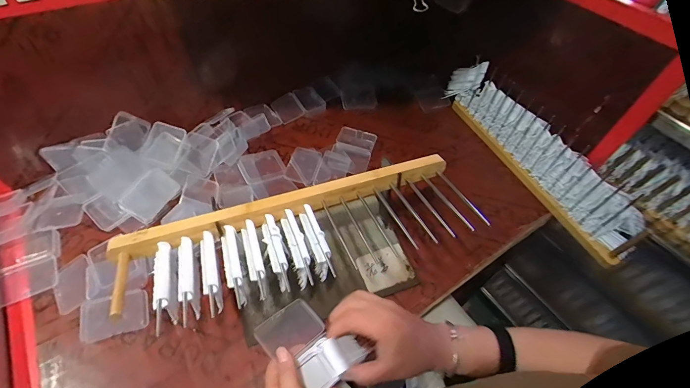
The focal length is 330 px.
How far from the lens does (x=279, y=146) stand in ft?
2.443

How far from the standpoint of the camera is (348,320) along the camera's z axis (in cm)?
38.8

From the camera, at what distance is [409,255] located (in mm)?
601

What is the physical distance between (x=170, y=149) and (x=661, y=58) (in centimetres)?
85.2

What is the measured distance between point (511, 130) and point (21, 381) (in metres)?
0.936

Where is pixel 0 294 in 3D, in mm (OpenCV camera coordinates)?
(-538, 156, 519)

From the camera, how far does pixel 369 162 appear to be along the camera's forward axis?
759 millimetres

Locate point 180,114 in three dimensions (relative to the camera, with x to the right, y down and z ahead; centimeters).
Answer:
(-35.3, -17.1, 71.6)

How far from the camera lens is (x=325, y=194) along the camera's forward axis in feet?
1.620

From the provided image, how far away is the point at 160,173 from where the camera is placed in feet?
2.001

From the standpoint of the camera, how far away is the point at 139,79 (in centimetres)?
61.4

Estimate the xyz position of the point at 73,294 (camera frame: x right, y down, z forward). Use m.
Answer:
(-0.425, 0.157, 0.522)

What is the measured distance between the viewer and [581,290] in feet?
2.934

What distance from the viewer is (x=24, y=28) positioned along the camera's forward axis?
1.579ft

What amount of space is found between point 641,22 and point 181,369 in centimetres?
86.9

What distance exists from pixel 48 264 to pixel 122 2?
1.463 ft

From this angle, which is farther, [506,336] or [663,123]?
[663,123]

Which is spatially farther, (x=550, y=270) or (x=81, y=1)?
(x=550, y=270)

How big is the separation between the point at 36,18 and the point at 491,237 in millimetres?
811

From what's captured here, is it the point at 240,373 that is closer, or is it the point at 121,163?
the point at 240,373

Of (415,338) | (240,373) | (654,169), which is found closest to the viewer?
(415,338)

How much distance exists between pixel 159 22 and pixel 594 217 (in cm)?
84.4

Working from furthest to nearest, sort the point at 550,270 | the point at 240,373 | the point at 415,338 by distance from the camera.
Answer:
1. the point at 550,270
2. the point at 240,373
3. the point at 415,338
